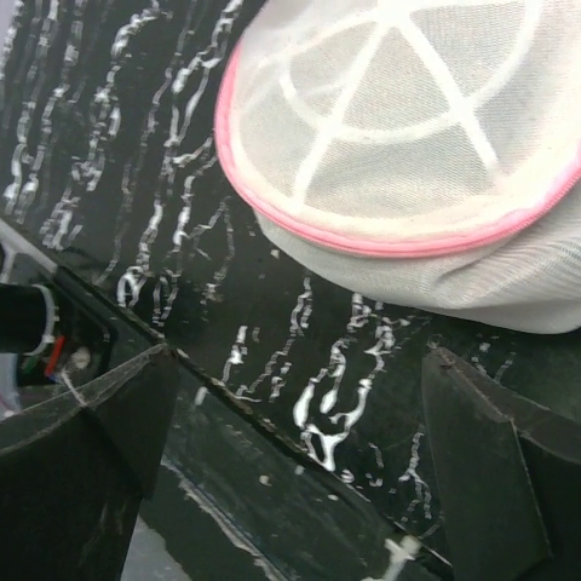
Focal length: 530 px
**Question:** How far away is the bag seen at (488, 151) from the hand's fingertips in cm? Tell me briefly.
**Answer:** I estimate 9 cm.

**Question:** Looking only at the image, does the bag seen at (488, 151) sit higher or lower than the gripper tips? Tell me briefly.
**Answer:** In the image, the bag seen at (488, 151) appears higher than the gripper tips.

